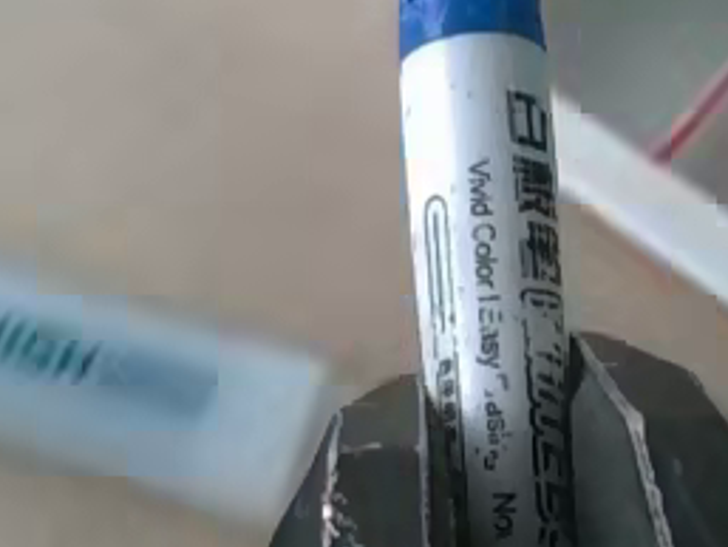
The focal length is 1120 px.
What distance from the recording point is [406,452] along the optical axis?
0.256 ft

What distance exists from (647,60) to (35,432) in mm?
112

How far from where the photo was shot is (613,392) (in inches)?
3.20

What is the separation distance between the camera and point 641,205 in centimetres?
16.9

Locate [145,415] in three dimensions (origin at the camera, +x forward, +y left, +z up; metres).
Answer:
(0.150, 0.029, -0.019)

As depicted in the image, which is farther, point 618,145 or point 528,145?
point 618,145

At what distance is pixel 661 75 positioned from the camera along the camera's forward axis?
0.601 feet

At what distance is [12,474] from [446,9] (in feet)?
0.28

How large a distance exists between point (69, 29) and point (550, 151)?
0.352 ft

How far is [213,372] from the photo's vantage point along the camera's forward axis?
6.03 inches

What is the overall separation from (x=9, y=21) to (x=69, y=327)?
0.187 ft

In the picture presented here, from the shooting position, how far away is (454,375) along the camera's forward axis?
91 mm

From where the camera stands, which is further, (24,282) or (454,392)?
(24,282)

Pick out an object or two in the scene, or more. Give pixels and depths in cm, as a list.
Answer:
- blue-capped marker [477, 174]: 9.7 cm

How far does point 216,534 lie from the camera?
145 millimetres

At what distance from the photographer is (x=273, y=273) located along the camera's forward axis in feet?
0.53

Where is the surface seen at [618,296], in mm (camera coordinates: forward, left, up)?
(166, -38, -4)

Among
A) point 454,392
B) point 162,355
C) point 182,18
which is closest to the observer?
point 454,392
